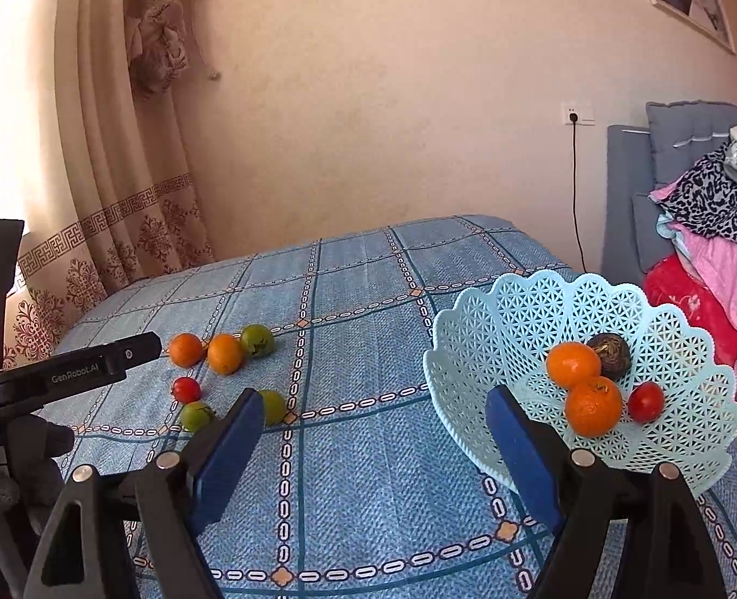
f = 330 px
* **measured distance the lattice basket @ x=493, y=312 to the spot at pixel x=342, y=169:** 40 inches
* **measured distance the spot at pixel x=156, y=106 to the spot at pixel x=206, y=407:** 45 inches
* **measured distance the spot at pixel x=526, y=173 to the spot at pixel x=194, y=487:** 54 inches
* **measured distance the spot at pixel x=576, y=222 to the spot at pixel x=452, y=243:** 45 inches
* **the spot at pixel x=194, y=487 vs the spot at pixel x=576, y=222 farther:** the spot at pixel x=576, y=222
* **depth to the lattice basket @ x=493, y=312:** 9 inches
